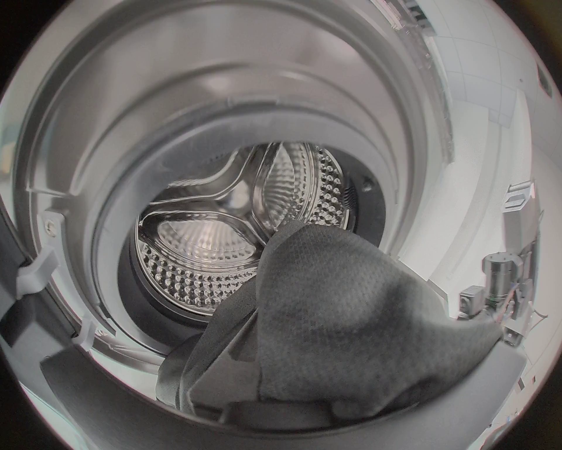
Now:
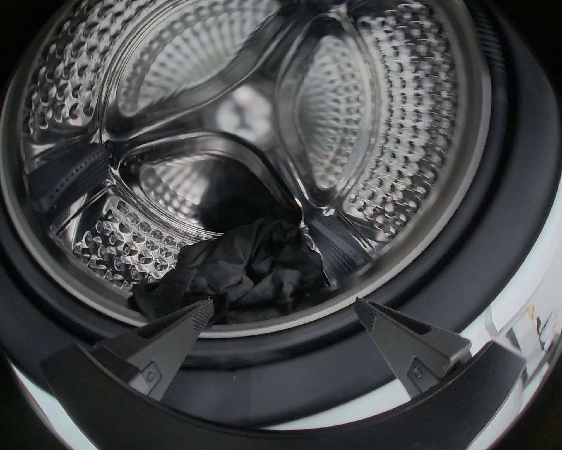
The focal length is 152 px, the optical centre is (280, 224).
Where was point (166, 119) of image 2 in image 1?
[183, 196]
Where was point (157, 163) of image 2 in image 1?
[173, 221]
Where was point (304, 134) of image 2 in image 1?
[268, 205]
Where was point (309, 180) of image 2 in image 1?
[270, 230]
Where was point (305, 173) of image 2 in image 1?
[268, 226]
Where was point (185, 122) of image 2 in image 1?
[196, 200]
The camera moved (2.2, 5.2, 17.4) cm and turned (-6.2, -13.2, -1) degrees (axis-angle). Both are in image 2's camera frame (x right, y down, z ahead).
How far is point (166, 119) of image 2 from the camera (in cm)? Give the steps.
Same point in image 1: (183, 196)
Lens distortion: too large to triangulate
Depth ≈ 15.7 cm
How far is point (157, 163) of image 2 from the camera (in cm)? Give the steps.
Same point in image 1: (173, 221)
Lens distortion: too large to triangulate
Depth ≈ 19.5 cm
